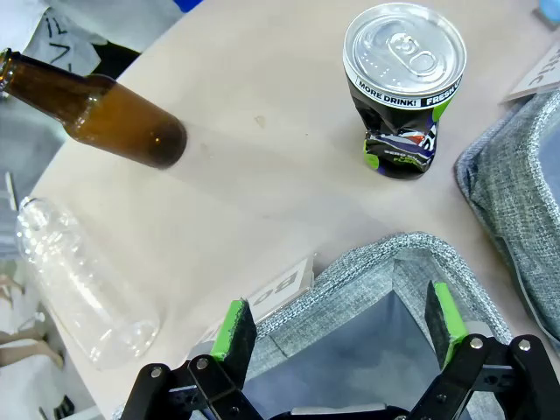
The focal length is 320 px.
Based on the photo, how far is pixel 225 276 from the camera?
0.879ft

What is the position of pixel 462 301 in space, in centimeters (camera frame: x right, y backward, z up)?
(10.2, -15.3, -4.8)

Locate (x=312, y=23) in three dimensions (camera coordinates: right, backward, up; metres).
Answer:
(0.031, -0.267, 0.185)

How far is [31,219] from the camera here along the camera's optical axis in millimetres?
281

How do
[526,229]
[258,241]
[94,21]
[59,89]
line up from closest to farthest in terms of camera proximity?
[526,229] < [59,89] < [258,241] < [94,21]

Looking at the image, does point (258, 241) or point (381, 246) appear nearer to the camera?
point (381, 246)

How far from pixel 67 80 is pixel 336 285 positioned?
0.227m

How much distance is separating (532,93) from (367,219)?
0.580 feet

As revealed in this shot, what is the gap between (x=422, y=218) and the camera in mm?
227

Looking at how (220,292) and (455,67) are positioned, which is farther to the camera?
(220,292)

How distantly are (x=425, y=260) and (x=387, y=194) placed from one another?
0.076 meters

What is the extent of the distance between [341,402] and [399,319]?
8.3cm

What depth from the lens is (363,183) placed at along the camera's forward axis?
0.242 meters

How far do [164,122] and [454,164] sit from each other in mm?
248

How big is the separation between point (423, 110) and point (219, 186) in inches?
7.71

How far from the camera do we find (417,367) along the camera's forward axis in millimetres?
208

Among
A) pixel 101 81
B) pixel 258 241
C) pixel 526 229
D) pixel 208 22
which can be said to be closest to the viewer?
pixel 526 229

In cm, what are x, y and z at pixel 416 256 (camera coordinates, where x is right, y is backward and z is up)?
(8.4, -18.1, -2.6)

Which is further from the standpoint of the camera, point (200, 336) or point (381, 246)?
point (200, 336)

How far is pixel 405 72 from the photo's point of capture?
11.7 cm

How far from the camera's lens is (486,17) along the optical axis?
0.218 metres

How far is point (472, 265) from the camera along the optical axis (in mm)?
211

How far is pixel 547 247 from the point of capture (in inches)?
4.79
